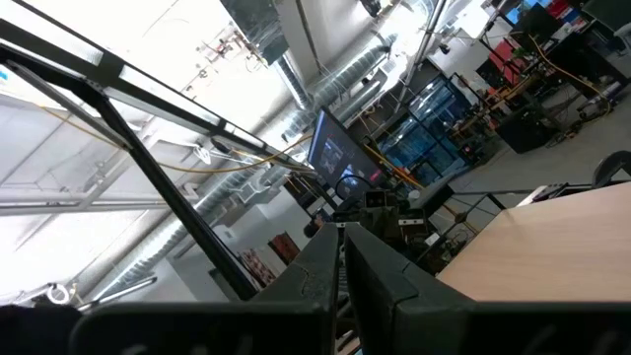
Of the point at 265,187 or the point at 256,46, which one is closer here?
the point at 256,46

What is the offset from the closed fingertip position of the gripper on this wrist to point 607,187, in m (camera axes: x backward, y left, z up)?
(-0.217, -0.294, 0.009)

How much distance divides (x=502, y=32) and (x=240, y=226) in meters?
4.869

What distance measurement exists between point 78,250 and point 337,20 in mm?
4326

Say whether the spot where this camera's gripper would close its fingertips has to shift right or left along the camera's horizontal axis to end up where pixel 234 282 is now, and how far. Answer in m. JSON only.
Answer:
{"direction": "left", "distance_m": 0.202}

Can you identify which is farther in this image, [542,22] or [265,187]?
[265,187]

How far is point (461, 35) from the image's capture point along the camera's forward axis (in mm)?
4880

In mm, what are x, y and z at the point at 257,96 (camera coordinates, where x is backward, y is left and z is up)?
(-3912, 675, 1012)

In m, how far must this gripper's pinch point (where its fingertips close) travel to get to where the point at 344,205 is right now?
0.619

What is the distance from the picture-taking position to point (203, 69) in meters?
2.992

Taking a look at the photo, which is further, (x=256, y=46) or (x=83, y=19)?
(x=256, y=46)

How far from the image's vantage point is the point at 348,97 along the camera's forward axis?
17.170 feet

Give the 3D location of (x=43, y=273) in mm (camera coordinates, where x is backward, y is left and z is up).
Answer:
(-3693, 3148, -1112)

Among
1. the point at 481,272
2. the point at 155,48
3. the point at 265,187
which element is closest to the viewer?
the point at 481,272

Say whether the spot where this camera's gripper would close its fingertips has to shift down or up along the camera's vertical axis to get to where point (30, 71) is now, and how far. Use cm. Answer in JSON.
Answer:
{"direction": "up", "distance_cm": 28.4}

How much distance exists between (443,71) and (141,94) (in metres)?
4.753

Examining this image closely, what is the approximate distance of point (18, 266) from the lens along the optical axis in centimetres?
334.6

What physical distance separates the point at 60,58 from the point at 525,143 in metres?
4.489

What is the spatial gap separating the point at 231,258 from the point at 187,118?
5.839 feet

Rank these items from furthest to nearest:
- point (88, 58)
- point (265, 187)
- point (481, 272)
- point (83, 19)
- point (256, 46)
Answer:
point (265, 187), point (256, 46), point (83, 19), point (88, 58), point (481, 272)

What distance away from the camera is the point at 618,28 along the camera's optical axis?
2250 millimetres

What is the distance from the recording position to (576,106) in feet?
11.830

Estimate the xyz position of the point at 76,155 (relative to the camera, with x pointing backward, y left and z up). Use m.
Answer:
(-3.043, 2.278, 0.225)

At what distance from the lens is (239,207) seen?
17.347ft

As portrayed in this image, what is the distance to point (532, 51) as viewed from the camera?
140.66 inches

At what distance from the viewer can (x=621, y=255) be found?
0.236 m

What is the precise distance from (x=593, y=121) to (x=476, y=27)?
7.008ft
